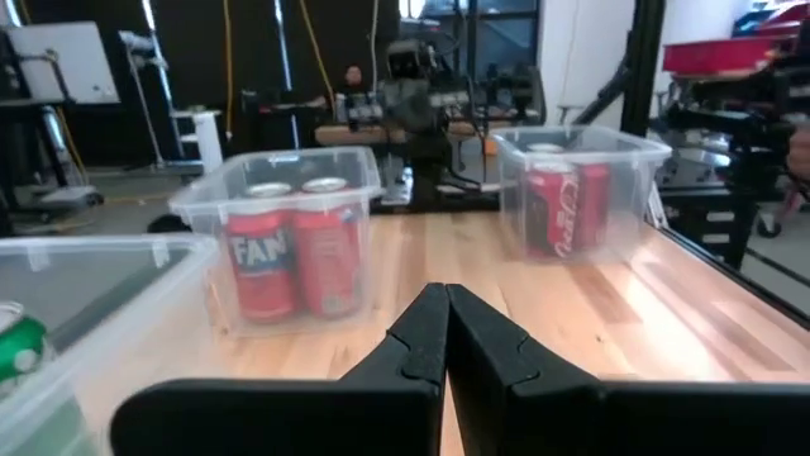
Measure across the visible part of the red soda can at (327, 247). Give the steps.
True span ≈ 5.8 cm
Endpoints: (298, 247), (358, 247)
Span in pixels = 358 − 298 = 60 px
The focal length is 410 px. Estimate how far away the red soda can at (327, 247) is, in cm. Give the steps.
Distance = focal length × true span ÷ span in pixels = 410 × 5.8 ÷ 60 = 39.6 cm
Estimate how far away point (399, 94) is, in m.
0.542
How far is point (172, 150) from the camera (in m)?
3.526
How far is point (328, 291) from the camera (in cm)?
42.0
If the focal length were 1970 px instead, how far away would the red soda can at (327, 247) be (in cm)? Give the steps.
Distance = focal length × true span ÷ span in pixels = 1970 × 5.8 ÷ 60 = 190.4 cm
